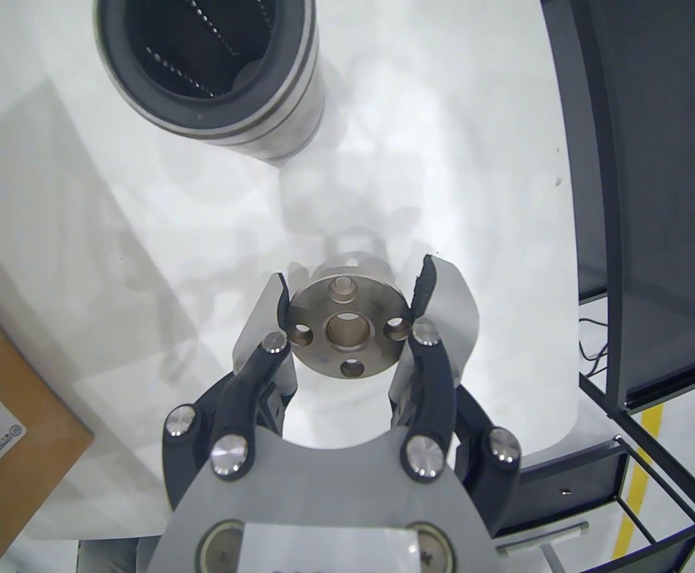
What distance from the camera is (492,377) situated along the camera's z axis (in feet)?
0.545

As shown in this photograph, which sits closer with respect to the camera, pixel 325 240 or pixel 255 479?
pixel 255 479

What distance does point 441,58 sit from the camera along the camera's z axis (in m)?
0.109

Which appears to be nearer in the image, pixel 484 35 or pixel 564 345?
pixel 484 35

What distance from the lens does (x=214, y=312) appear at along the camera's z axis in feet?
0.511

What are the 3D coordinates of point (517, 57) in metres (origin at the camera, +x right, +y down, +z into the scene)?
(0.082, -0.100, 0.107)

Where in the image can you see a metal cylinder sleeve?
(212, 70)

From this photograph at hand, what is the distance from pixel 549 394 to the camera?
17.3 centimetres

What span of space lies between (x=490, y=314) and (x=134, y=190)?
0.209m

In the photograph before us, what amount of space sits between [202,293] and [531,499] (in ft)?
5.108

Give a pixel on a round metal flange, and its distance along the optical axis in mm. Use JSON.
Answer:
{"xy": [347, 330], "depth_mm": 107}

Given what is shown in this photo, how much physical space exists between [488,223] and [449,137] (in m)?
0.048

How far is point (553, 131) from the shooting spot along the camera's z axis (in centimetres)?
11.8

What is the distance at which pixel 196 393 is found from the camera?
0.583 feet

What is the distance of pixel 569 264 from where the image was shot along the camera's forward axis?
0.141m

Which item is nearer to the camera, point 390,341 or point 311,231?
point 390,341

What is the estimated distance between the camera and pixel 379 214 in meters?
0.133

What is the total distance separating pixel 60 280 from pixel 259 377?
0.546 feet

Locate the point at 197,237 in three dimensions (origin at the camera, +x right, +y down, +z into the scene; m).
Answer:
(-0.077, -0.021, 0.140)
